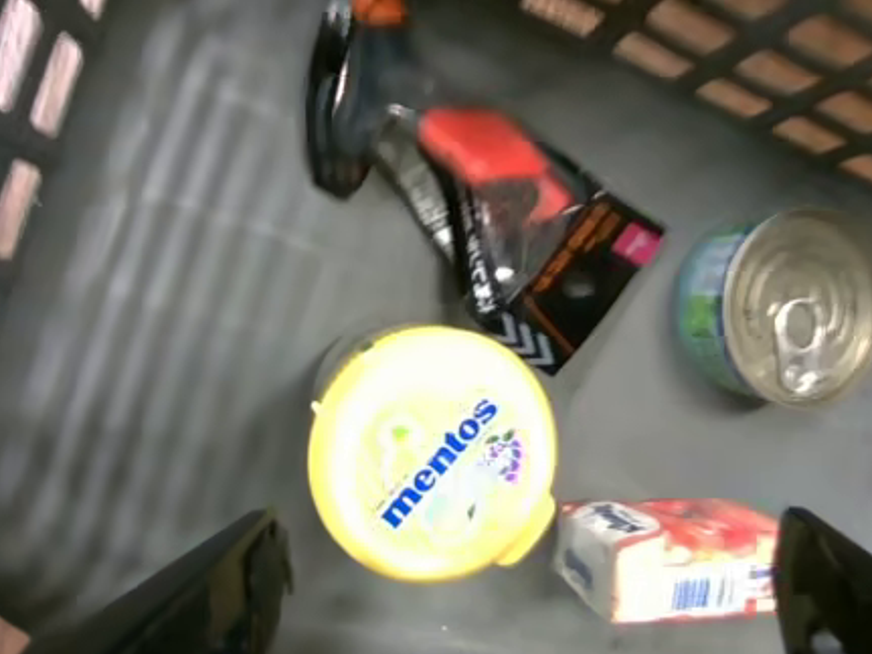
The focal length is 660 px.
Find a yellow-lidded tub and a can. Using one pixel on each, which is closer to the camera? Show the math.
Yellow-lidded tub: at (433, 436), depth ~ 12.9 cm
Can: at (779, 314), depth ~ 24.3 cm
Depths: 12.9 < 24.3
Closer to the camera: yellow-lidded tub
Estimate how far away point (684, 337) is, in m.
0.26
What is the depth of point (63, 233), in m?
0.19
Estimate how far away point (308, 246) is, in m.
0.22
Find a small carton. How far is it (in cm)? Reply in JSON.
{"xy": [662, 557], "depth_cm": 20.6}
